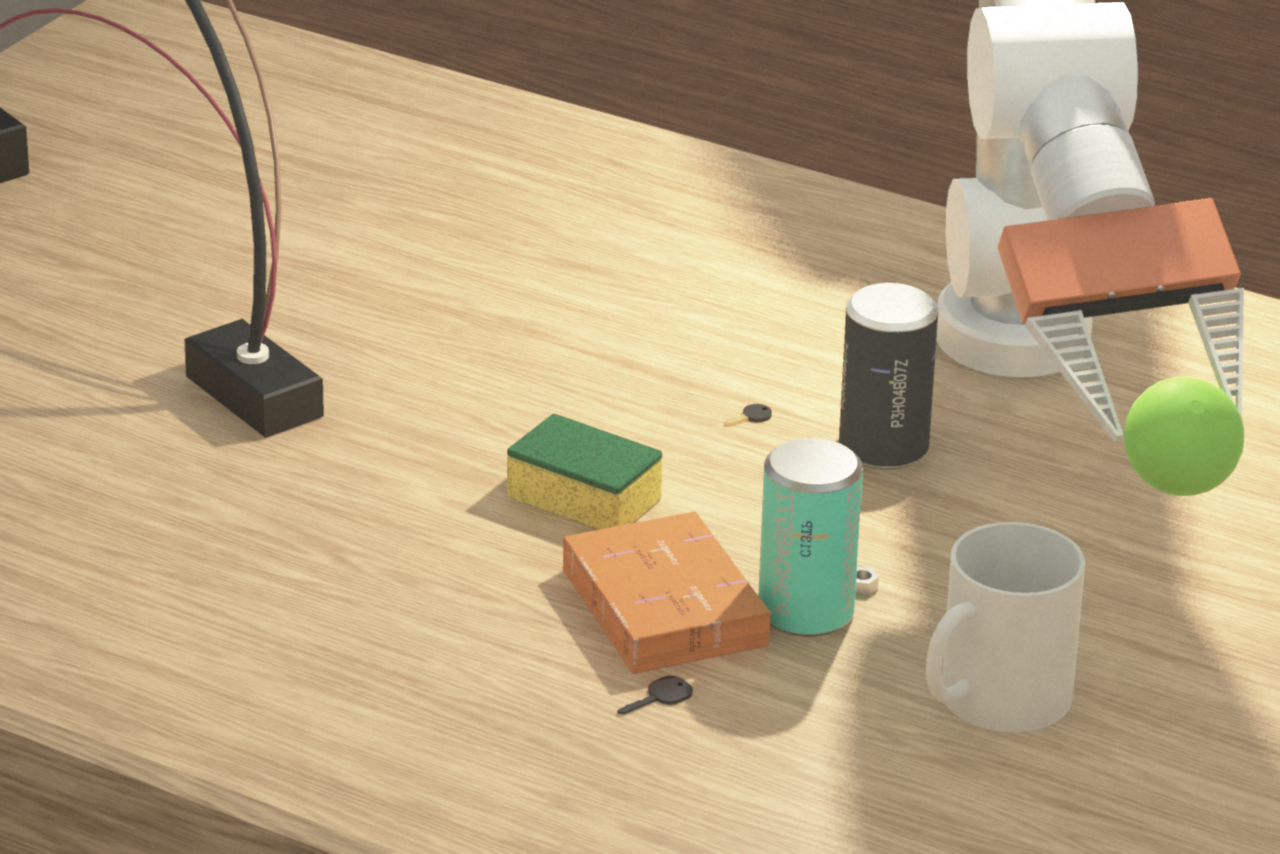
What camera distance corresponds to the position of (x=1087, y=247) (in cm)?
259.9

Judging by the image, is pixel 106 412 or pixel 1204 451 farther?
pixel 106 412

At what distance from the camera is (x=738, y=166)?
3270mm

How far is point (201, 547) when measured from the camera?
276.5cm

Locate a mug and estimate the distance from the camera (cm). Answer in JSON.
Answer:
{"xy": [1009, 627], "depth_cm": 255.5}

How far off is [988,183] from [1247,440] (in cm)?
26.9

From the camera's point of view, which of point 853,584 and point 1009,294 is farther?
point 1009,294

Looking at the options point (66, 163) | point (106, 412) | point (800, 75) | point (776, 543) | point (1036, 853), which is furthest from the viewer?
point (800, 75)

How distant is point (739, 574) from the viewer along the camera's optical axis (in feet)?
8.852

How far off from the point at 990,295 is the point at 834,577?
1.289ft

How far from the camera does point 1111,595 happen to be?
273.7 cm

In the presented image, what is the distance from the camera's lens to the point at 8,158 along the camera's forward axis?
3210 mm

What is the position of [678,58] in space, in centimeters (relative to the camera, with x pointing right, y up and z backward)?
(4.7, 44.8, -482.6)

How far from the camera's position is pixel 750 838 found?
8.182 ft

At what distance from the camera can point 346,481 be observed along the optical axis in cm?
284.3

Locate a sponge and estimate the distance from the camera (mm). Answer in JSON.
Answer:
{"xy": [584, 473], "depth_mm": 2781}

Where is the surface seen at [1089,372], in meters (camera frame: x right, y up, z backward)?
(0.289, 0.035, -2.557)

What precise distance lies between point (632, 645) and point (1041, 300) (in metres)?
0.354

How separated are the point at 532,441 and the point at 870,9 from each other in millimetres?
2234
